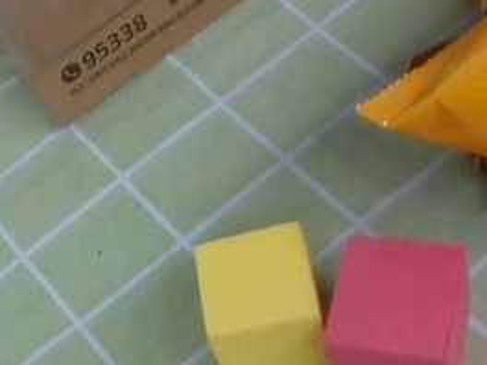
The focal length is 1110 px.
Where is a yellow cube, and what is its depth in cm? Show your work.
Location: (257, 282)
Edge pixels: (205, 319), (318, 293)
Apparent size = √((318 - 205)² + (319 - 293)²) = 116 px
Actual size ≈ 3.5 cm
Depth = focal length · actual size / apparent size = 1110 · 3.5 / 116 = 33.5 cm
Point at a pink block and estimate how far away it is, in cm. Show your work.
Location: (397, 325)
Edge pixels: (331, 310), (465, 327)
Apparent size = √((465 - 331)² + (327 - 310)²) = 135 px
Actual size ≈ 3.9 cm
Depth = focal length · actual size / apparent size = 1110 · 3.9 / 135 = 32.1 cm
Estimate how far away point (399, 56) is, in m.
0.416
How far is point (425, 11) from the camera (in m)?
0.423
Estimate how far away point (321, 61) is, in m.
0.427
